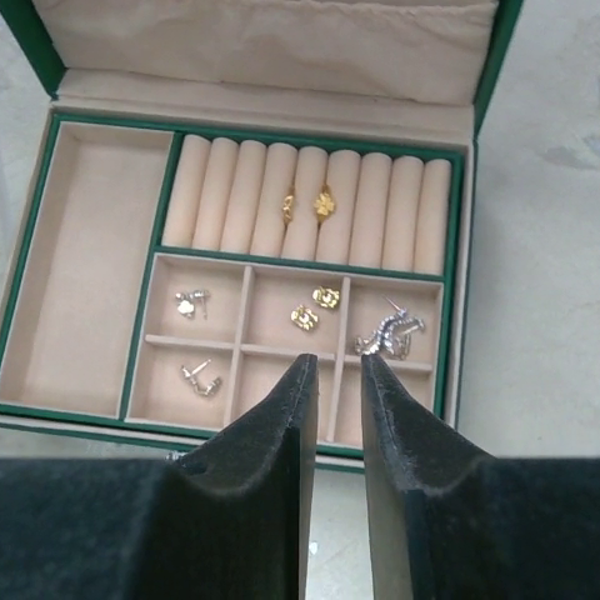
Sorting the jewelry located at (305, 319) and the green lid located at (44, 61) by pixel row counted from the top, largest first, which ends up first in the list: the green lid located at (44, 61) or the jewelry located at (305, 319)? The jewelry.
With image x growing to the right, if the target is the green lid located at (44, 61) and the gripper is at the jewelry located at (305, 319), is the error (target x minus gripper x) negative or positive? Negative.
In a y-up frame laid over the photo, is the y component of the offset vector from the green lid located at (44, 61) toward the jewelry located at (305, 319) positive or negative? Negative.
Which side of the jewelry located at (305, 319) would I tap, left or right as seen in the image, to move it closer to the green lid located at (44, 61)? Right.
